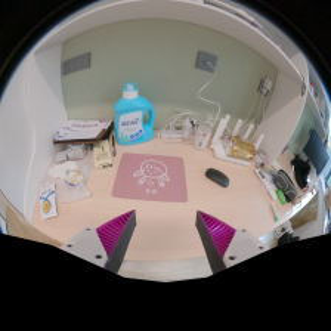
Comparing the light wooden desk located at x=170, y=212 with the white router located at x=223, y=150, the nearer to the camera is the light wooden desk.
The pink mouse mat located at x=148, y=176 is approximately 25.6 centimeters in width.
